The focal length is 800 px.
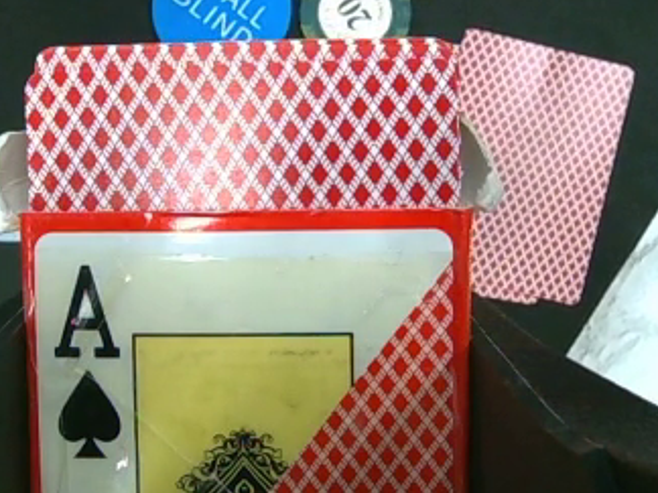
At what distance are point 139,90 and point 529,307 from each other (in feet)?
0.686

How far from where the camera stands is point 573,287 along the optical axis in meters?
0.291

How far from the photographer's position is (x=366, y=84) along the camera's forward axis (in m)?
0.112

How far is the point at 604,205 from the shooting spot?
28.9cm

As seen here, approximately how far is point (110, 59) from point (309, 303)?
4.5 centimetres

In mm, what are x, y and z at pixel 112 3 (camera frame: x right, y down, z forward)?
(-79, -89, 283)

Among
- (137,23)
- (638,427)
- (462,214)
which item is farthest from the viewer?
(137,23)

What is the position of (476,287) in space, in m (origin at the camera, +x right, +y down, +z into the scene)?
(0.053, 0.014, 0.291)

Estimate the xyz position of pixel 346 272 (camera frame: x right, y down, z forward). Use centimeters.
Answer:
(0.2, 0.4, 11.1)

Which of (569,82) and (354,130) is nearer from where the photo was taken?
(354,130)

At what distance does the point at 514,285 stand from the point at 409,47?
191 millimetres

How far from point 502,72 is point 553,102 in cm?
2.1

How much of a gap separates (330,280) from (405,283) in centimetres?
1.0

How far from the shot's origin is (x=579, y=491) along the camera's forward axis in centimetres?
7.5

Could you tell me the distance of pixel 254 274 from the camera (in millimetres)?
111

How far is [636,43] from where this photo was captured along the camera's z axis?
28.6cm

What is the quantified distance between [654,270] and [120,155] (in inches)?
9.14

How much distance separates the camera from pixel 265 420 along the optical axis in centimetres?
11.3

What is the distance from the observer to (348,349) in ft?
0.368

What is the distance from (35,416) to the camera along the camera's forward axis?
4.53 inches

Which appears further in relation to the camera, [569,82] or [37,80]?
[569,82]

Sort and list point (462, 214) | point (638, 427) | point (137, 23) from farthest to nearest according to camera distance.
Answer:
1. point (137, 23)
2. point (462, 214)
3. point (638, 427)

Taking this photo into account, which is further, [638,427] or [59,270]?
[59,270]
